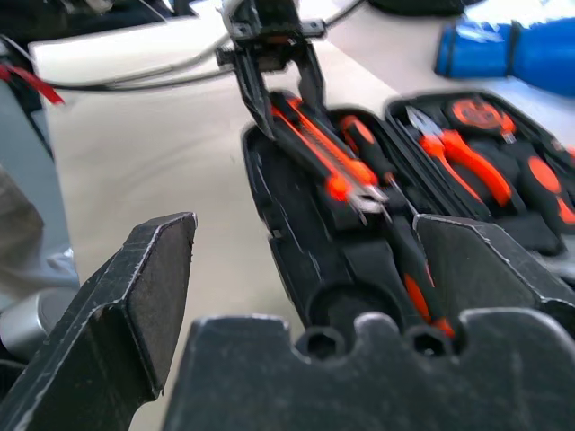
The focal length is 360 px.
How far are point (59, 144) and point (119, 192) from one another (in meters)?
0.108

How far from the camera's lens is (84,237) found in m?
0.279

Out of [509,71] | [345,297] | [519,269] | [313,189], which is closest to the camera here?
[519,269]

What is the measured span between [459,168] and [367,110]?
0.341 ft

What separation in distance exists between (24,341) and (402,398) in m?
0.419

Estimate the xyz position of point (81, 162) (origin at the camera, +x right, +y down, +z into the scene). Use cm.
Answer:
(-19.7, -4.9, 33.6)

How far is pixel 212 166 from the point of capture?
1.080ft

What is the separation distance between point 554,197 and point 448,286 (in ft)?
0.839

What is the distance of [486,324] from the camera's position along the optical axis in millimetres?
50

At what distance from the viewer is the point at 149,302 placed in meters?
0.066

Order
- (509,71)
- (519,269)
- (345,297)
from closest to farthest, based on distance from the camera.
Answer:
(519,269)
(345,297)
(509,71)

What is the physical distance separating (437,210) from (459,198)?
19 mm

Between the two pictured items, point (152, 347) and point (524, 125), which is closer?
point (152, 347)

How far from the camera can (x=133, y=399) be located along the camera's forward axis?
6.5 centimetres

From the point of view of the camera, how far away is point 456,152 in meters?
0.315

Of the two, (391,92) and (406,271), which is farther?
(391,92)

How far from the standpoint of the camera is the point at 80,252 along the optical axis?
0.883 feet

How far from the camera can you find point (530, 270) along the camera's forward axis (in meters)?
0.062

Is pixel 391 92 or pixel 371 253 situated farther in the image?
pixel 391 92

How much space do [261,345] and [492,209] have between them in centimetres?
29.2

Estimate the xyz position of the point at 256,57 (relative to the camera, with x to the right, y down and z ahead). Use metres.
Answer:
(-0.021, -0.118, 0.265)

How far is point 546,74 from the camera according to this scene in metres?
0.355

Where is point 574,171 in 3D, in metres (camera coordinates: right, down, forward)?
(0.242, -0.036, 0.291)
